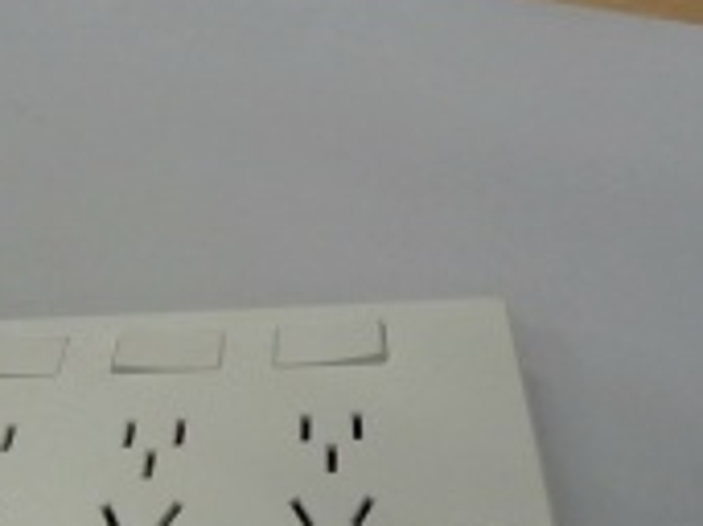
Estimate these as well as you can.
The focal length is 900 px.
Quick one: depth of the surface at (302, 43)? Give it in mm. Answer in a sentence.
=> From where the picture was taken, the surface at (302, 43) is about 409 mm away.
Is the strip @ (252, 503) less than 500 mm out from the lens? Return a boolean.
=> True
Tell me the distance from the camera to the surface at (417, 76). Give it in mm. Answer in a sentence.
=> The distance from the camera to the surface at (417, 76) is 383 mm.
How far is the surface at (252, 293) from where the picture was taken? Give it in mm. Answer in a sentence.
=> The picture puts the surface at (252, 293) at a depth of 291 mm.
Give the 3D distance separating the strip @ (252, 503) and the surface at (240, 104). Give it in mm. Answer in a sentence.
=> The actual distance between the strip @ (252, 503) and the surface at (240, 104) is close to 207 mm.
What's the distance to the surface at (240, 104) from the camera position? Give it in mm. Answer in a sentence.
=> The estimated depth of the surface at (240, 104) from the camera is 373 mm.
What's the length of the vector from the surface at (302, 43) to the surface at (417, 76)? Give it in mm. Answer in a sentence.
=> The distance separating the surface at (302, 43) and the surface at (417, 76) is roughly 61 mm.
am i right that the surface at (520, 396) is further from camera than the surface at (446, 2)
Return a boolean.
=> False
